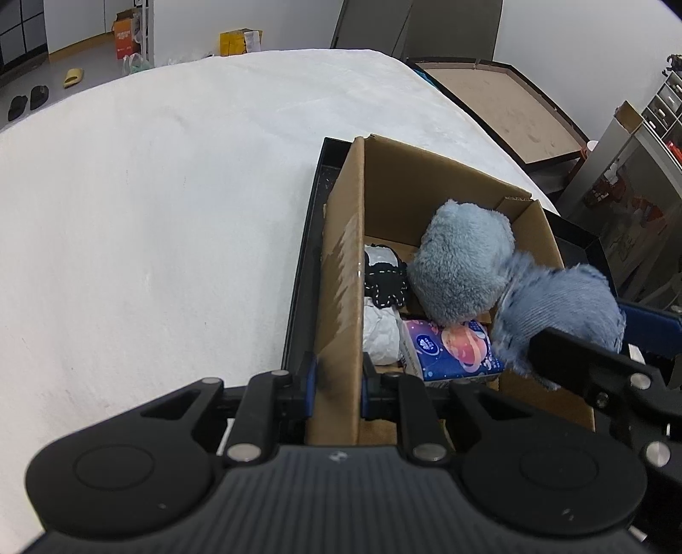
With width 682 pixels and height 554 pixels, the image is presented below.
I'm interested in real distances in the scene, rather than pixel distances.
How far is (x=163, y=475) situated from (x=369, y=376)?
76 millimetres

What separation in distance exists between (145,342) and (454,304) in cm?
21.1

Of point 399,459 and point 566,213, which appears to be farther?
point 566,213

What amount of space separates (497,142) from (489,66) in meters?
0.412

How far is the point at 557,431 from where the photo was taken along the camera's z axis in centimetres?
5.6

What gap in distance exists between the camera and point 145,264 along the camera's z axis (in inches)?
8.76

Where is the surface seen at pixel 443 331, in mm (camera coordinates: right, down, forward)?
(76, 33, 210)

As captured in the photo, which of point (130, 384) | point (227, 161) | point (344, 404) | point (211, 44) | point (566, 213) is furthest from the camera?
point (211, 44)

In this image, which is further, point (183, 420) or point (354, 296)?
point (354, 296)

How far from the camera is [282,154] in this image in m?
0.319

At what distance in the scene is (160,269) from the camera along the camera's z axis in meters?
0.224

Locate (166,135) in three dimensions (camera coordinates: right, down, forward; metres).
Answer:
(-0.195, -0.172, 0.301)

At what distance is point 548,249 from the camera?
193 mm

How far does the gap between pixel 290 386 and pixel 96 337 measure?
7.05 inches

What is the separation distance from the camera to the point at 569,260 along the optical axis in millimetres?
342

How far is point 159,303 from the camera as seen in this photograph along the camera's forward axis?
0.690 feet

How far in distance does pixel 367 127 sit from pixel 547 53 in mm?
743

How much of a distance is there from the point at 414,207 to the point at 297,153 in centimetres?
15.9

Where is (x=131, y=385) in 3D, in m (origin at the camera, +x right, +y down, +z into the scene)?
(-0.137, 0.069, 0.175)

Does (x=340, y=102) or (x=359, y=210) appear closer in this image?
(x=359, y=210)

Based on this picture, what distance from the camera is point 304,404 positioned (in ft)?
0.307

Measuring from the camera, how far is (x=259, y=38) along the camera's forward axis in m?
1.052

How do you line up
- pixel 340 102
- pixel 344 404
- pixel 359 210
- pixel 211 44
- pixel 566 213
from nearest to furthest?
pixel 344 404
pixel 359 210
pixel 340 102
pixel 566 213
pixel 211 44
